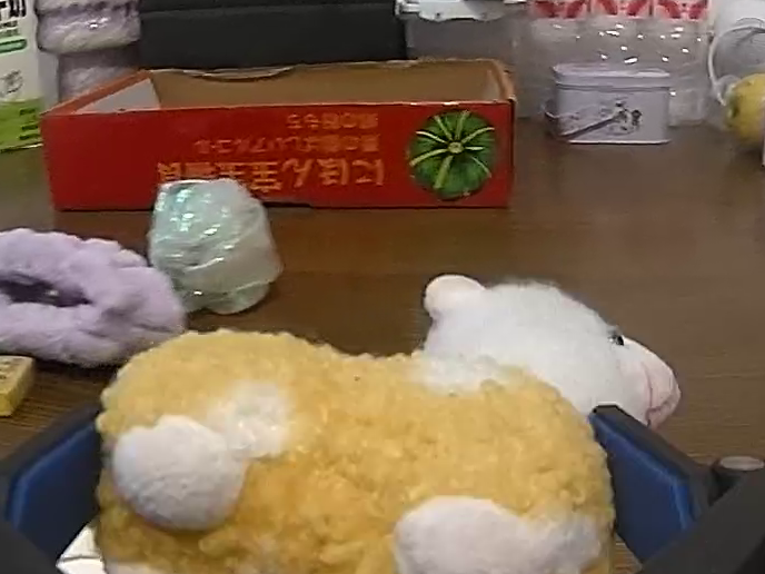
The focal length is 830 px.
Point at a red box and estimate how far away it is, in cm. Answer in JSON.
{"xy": [284, 144], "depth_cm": 54.8}
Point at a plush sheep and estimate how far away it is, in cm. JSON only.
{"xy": [361, 486], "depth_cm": 11.3}
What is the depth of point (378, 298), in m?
0.413
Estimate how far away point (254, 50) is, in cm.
78.2
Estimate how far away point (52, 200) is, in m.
0.581
